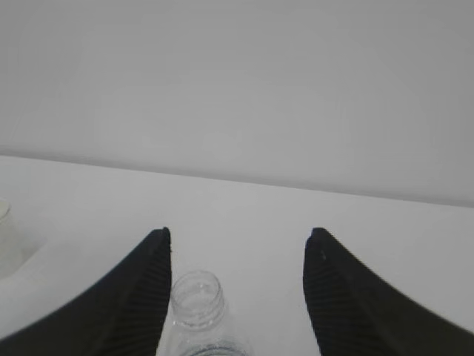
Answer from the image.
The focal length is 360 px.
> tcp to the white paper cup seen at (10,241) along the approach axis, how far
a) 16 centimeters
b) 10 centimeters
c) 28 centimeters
c)
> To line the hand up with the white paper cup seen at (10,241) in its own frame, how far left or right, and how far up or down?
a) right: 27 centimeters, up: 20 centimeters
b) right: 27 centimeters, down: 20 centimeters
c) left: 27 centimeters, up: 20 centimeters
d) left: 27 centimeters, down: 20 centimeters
d)
